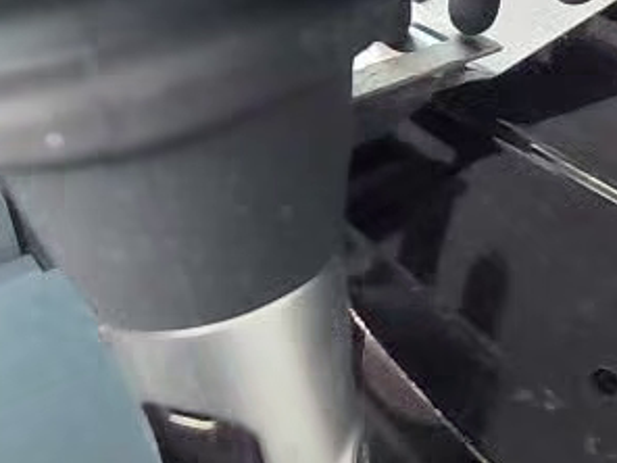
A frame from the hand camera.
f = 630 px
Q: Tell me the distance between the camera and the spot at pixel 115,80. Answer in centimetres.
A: Estimated at 5.1 cm.
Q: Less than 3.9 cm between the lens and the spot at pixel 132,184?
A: nope
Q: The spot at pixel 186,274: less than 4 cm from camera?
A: nope
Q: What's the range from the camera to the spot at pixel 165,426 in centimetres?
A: Somewhere near 7.0 cm.
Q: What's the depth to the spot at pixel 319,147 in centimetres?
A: 6.2 cm from the camera.
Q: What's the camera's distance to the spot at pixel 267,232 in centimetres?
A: 6.1 cm or so.
